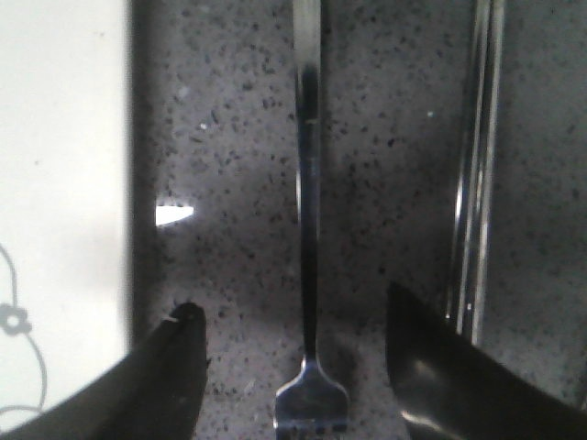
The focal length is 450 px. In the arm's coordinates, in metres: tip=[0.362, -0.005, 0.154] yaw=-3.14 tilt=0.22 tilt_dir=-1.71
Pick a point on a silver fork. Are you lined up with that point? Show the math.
Silver fork: at (309, 230)
Where the gripper would land: (297, 292)
Offset right in the image ≈ 0.005 m
Offset up in the image ≈ 0.020 m
Image right, in the arm's axes = (cos(yaw), sin(yaw)) = (cos(-3.14), sin(-3.14)) = (-1.000, -0.002)
Image up, in the arm's axes = (-sin(yaw), cos(yaw)) = (0.002, -1.000)
Move = offset right * image right + offset up * image up = 0.005 * (-1.000, -0.002) + 0.020 * (0.002, -1.000) = (-0.005, -0.020) m
Target = tip + move = (0.362, -0.005) + (-0.005, -0.020) = (0.357, -0.025) m
Length of the move = sqrt((-0.005)^2 + (-0.020)^2) = 0.021 m
Lined up (within 0.02 m)? 0.021 >= 0.02, so no
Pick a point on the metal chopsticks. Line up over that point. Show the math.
Metal chopsticks: at (477, 165)
Where the gripper would land: (297, 292)
Offset right in the image ≈ 0.058 m
Offset up in the image ≈ 0.040 m
Image right, in the arm's axes = (cos(yaw), sin(yaw)) = (cos(-3.14), sin(-3.14)) = (-1.000, -0.002)
Image up, in the arm's axes = (-sin(yaw), cos(yaw)) = (0.002, -1.000)
Move = offset right * image right + offset up * image up = 0.058 * (-1.000, -0.002) + 0.040 * (0.002, -1.000) = (-0.058, -0.040) m
Target = tip + move = (0.362, -0.005) + (-0.058, -0.040) = (0.304, -0.045) m
Length of the move = sqrt((-0.058)^2 + (-0.040)^2) = 0.070 m
Lined up to begin with (within 0.02 m)? 0.070 >= 0.02, so no
